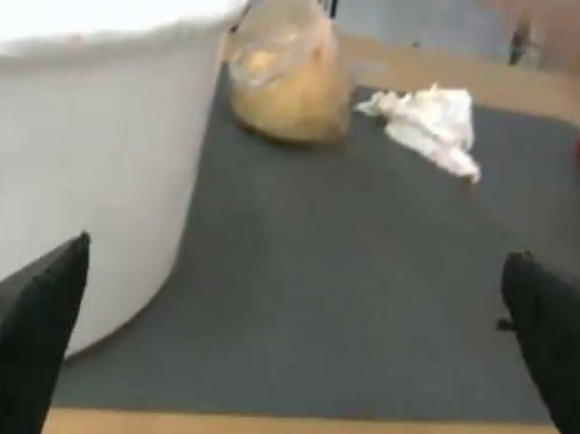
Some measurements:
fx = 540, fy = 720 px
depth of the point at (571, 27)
26.3 cm
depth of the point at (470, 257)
31.7 cm
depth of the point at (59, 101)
13.2 cm
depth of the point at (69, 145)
13.9 cm
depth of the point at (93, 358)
18.7 cm
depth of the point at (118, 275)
17.6 cm
